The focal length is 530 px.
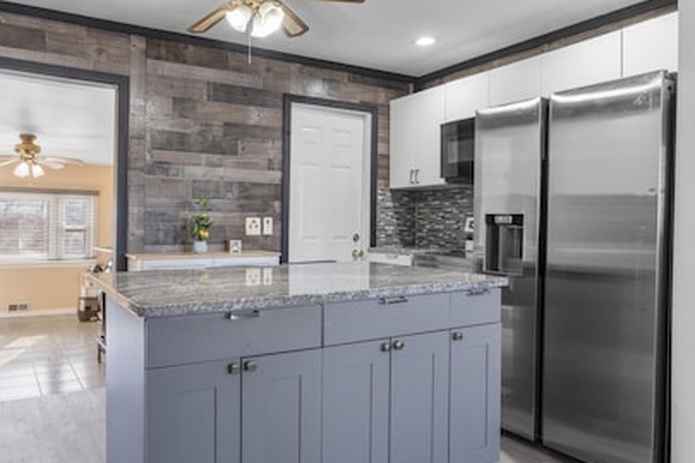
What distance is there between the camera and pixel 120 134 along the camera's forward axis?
3395 millimetres

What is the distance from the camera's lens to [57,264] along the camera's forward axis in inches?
263

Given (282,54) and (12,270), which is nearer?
(282,54)

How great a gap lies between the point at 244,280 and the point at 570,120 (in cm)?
181

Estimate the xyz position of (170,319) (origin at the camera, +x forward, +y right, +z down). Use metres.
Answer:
(1.50, -0.53, 0.26)

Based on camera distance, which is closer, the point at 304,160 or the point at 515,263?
the point at 515,263

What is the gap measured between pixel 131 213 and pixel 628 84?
2.91 metres

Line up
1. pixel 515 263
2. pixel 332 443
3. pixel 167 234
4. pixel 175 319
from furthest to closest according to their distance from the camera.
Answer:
1. pixel 167 234
2. pixel 515 263
3. pixel 332 443
4. pixel 175 319

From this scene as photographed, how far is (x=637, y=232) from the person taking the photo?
2513 mm

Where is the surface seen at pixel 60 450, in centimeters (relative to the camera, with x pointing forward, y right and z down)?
(249, -146, 112)

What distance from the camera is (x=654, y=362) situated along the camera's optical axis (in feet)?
8.12

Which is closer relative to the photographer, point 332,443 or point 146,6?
point 332,443

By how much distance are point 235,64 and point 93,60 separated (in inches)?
41.4

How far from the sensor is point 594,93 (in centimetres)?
269

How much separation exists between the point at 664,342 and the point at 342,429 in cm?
151

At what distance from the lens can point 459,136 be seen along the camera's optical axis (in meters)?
3.92

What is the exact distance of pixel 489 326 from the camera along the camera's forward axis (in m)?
2.41

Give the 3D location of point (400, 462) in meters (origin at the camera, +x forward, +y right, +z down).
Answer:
(2.09, 0.19, 0.89)

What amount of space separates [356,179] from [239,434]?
3.22 metres

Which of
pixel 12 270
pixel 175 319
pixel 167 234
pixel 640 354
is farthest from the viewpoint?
pixel 12 270

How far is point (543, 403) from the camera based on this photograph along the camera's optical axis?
289 centimetres

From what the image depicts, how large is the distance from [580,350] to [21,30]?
3.65m

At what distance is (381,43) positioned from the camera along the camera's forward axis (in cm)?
402
